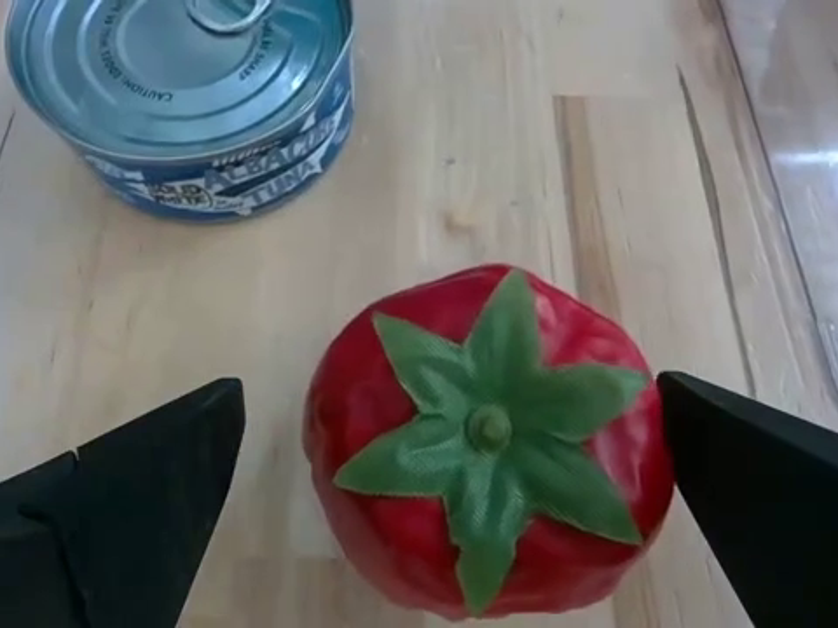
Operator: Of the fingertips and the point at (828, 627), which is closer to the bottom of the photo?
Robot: the point at (828, 627)
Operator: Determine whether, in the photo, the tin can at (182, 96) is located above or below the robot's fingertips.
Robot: above
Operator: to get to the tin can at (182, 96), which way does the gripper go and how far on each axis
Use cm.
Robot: 6.6 left, 5.6 up, 5.2 forward
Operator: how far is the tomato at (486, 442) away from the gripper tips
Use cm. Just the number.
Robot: 2.8
